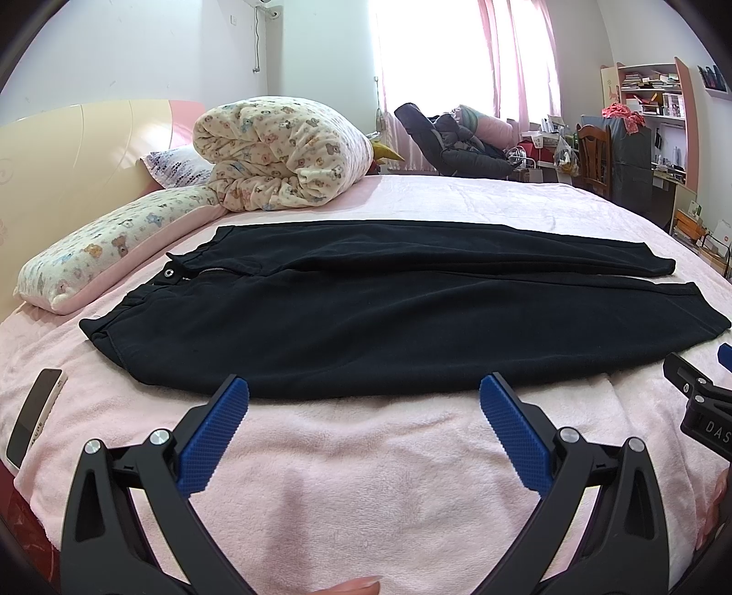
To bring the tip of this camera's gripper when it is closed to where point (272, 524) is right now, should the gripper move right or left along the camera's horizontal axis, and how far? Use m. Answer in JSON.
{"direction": "left", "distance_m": 0.044}

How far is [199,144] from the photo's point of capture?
662 millimetres

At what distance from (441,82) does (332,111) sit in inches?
67.53

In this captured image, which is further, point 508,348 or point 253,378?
point 508,348

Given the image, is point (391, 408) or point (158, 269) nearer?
point (391, 408)

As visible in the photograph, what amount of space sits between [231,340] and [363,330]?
118mm

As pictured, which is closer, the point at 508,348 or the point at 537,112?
the point at 508,348

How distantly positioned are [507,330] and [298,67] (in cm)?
279.0

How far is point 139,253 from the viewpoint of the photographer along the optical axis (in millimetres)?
431

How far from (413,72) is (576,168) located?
1551mm

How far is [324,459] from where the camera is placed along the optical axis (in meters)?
0.132

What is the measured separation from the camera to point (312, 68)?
1.871 m

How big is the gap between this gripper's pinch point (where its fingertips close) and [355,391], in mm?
44

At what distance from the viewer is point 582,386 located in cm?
15.6

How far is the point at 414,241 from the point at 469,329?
22.0cm

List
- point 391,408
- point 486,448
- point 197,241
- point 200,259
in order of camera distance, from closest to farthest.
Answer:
1. point 486,448
2. point 391,408
3. point 200,259
4. point 197,241

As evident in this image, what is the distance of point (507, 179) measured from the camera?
5.009ft

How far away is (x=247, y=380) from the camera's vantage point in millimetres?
175

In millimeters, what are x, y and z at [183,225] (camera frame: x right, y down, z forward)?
(-442, -180, 566)

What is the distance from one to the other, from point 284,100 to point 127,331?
78.9 cm

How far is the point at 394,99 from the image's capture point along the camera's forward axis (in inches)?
77.08

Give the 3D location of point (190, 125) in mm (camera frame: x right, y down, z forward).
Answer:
(-876, -875, 1005)

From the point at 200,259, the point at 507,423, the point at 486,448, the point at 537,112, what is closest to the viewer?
the point at 507,423

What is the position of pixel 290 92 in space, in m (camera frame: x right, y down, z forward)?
(-0.673, -1.884, 1.984)

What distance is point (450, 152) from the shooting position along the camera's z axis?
147.6 cm

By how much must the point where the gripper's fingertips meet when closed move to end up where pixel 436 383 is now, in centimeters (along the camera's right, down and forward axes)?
(4.5, 1.8, 3.6)

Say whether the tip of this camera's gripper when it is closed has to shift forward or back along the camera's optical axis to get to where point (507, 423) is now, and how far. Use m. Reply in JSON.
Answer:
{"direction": "back", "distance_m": 0.047}
